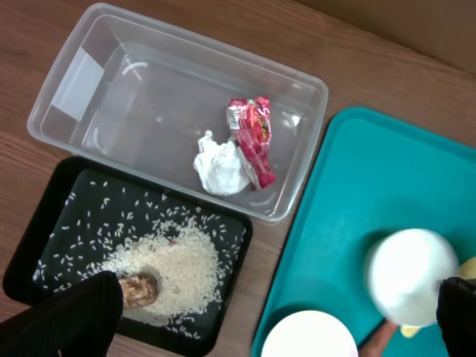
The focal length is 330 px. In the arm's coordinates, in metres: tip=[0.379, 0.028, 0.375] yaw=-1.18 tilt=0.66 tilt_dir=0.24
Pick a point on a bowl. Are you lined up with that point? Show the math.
Bowl: at (410, 259)
Going straight down, the gripper lands at: (249, 249)
Gap right in the image: about 0.210 m
Gap up in the image: about -0.010 m
Image right, in the arm's axes = (cos(yaw), sin(yaw)) = (cos(-1.18), sin(-1.18)) = (0.381, -0.925)
Image up, in the arm's axes = (-sin(yaw), cos(yaw)) = (0.925, 0.381)
Move = gap right * image right + gap up * image up = 0.210 * (0.381, -0.925) + (-0.010) * (0.925, 0.381) = (0.071, -0.198) m
Goal = tip + move = (0.379, 0.028) + (0.071, -0.198) = (0.450, -0.170) m
Length of the move = sqrt(0.071^2 + (-0.198)^2) = 0.210 m
Lined up (within 0.02 m)? 0.210 >= 0.02, so no
